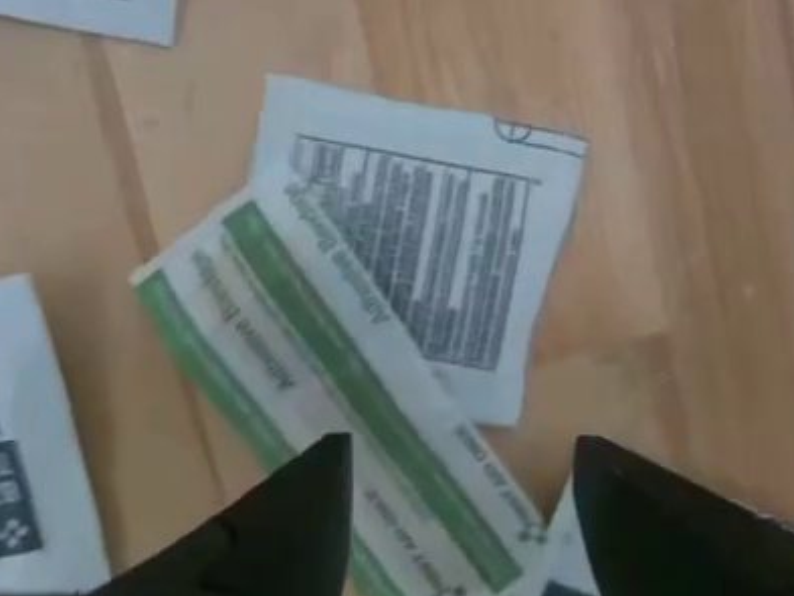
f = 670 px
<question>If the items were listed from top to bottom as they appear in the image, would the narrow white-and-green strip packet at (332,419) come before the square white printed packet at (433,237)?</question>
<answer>No</answer>
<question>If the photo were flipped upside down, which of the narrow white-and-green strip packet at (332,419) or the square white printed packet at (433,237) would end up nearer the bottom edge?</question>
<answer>The square white printed packet</answer>
